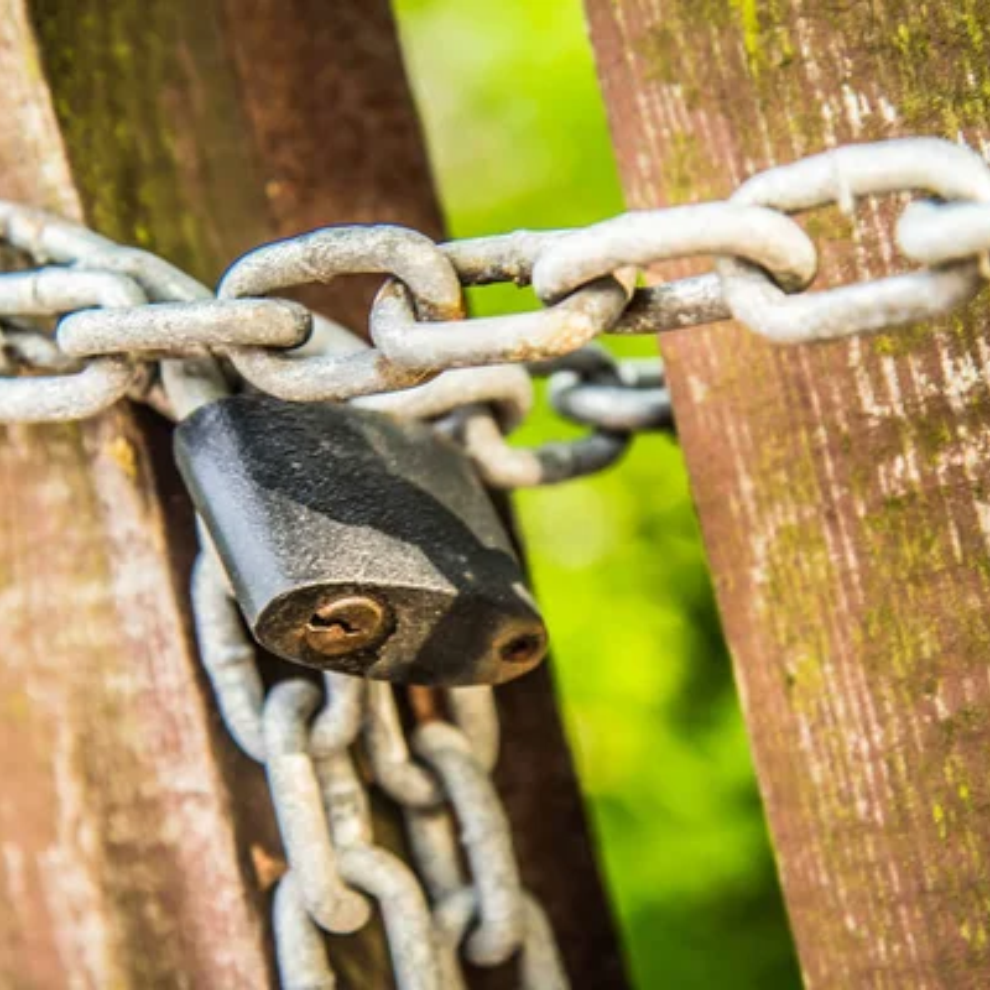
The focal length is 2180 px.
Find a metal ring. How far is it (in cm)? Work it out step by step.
Position in the image: (679, 243)
Opposite edges: (538, 258), (808, 236)
Size in the image = √((808 - 538)² + (258 - 236)²) = 271 px
Real size ≈ 3.4 cm
Depth = focal length · real size / size in the image = 2180 · 3.4 / 271 = 27.4 cm
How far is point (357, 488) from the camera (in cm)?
32.6
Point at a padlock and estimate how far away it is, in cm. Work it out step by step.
Position in the image: (360, 543)
Opposite edges: (181, 424), (538, 662)
Size in the image = √((538 - 181)² + (662 - 424)²) = 429 px
Real size ≈ 6.4 cm
Depth = focal length · real size / size in the image = 2180 · 6.4 / 429 = 32.5 cm
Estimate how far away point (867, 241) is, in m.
0.318
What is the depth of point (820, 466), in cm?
32.7
